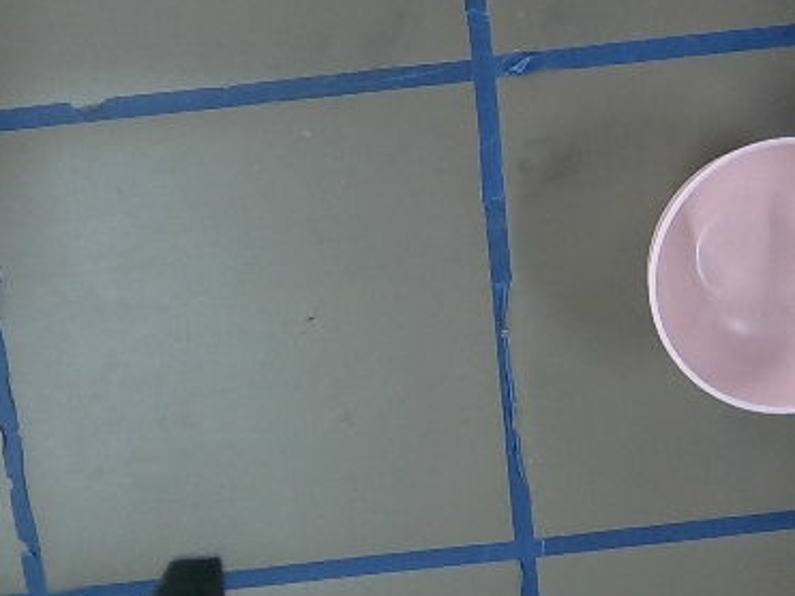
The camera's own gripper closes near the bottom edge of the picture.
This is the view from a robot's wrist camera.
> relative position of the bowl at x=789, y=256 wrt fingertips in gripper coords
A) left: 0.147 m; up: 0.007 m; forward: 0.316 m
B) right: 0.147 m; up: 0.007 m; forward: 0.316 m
B
